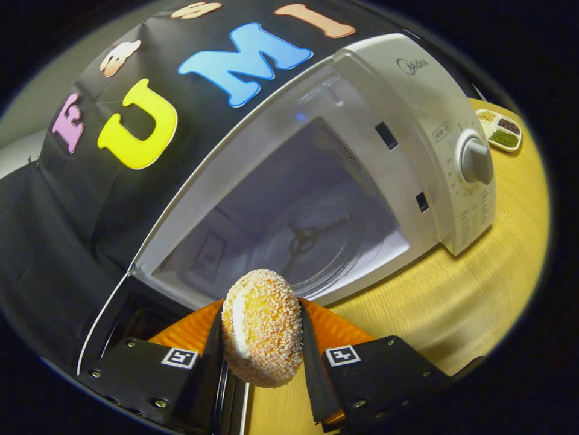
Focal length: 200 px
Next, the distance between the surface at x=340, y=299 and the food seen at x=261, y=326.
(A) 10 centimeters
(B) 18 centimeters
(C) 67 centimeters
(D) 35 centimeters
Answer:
B
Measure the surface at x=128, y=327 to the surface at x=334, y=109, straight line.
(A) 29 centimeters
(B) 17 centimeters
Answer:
A
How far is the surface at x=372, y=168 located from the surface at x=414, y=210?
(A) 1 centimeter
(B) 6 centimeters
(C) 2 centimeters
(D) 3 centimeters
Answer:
B
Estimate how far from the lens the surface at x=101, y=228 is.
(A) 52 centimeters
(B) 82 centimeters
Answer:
A
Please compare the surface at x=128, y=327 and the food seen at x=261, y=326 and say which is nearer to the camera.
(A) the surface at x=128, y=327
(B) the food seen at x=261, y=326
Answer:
B
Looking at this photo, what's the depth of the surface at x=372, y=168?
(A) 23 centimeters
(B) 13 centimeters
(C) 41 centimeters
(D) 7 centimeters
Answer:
B
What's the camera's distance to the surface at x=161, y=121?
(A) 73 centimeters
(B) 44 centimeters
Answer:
B
